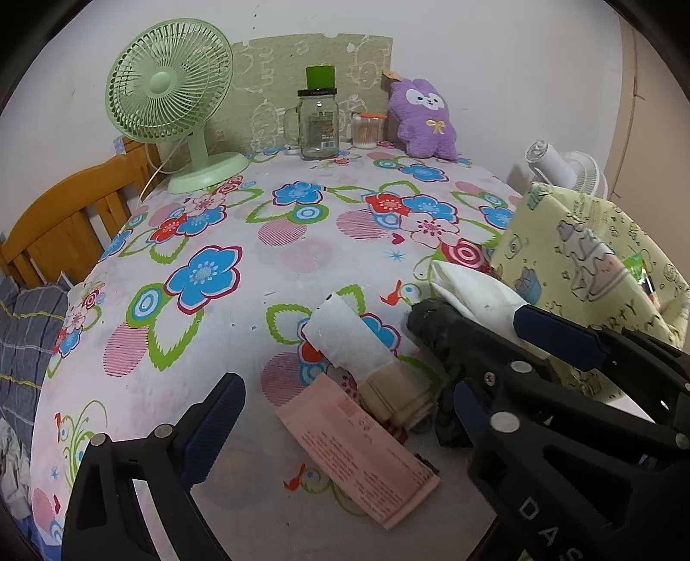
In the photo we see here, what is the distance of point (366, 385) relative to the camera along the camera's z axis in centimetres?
14.9

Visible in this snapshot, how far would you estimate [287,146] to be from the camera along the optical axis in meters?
0.533

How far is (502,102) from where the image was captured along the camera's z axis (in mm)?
501

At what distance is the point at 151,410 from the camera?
5.38 inches

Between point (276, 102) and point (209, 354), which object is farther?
point (276, 102)

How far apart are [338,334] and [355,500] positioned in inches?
3.83

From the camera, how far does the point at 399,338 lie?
7.18 inches

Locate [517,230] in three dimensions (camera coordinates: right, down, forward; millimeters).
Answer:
(134, -56, 174)

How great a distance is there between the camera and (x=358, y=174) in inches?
15.40

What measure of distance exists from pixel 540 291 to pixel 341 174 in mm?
340

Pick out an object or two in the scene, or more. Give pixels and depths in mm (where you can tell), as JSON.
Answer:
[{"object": "pink paper packet", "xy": [358, 449], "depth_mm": 123}, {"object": "wooden chair", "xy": [65, 220]}, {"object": "white-and-beige rolled sock", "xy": [354, 345], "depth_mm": 159}]

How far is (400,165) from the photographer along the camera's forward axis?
43.3cm

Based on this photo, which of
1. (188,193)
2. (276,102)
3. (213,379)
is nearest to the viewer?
(213,379)

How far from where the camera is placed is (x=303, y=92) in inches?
13.88

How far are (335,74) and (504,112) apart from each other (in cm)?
49.8

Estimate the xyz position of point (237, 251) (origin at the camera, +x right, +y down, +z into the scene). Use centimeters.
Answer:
(-11.3, -5.1, 25.2)

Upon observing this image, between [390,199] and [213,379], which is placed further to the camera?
[390,199]

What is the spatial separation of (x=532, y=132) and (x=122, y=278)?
1.070m
